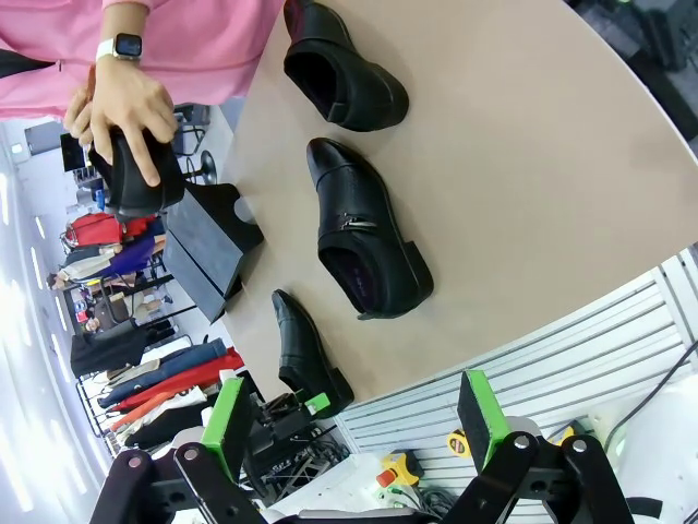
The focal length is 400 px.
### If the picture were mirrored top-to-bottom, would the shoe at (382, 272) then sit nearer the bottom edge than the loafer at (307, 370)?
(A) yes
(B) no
A

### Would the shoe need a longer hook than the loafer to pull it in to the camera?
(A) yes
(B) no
B

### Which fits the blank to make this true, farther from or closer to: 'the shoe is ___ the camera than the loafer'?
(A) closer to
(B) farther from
A

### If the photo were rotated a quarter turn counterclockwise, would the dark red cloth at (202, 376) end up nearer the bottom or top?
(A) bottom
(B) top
A

